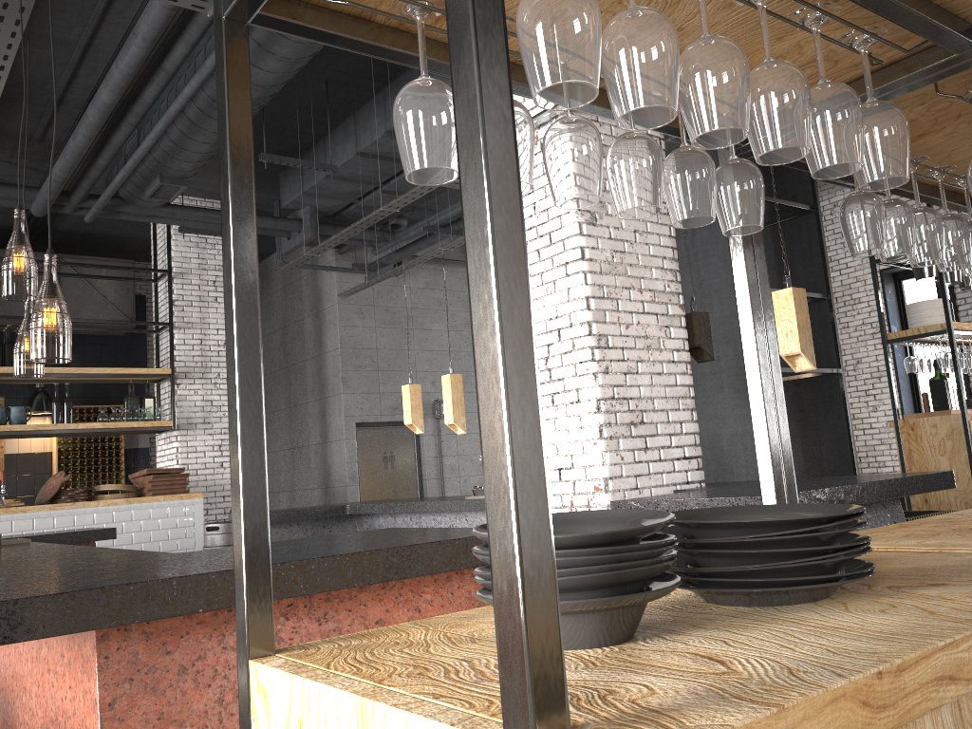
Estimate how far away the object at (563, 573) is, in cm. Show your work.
Edge pixels: (478, 575), (675, 558)
True size ≈ 24.7 cm
Apparent size = √((675 − 478)² + (575 − 558)²) = 198 px
Focal length ≈ 840 px
Distance from the camera = focal length × true size ÷ apparent size = 840 × 24.7 ÷ 198 = 104.8 cm
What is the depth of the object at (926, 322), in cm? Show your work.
Edge pixels: (908, 324), (943, 318)
True size ≈ 32.5 cm
Apparent size = √((943 − 908)² + (324 − 318)²) = 36 px
Distance from the camera = focal length × true size ÷ apparent size = 840 × 32.5 ÷ 36 = 758.3 cm
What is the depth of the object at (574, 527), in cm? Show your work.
Edge pixels: (474, 534), (673, 519)
True size ≈ 25.2 cm
Apparent size = √((673 − 474)² + (534 − 519)²) = 200 px
Distance from the camera = focal length × true size ÷ apparent size = 840 × 25.2 ÷ 200 = 105.8 cm
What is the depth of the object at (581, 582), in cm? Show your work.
Edge pixels: (478, 592), (661, 574)
True size ≈ 22.9 cm
Apparent size = √((661 − 478)² + (592 − 574)²) = 184 px
Distance from the camera = focal length × true size ÷ apparent size = 840 × 22.9 ÷ 184 = 104.5 cm
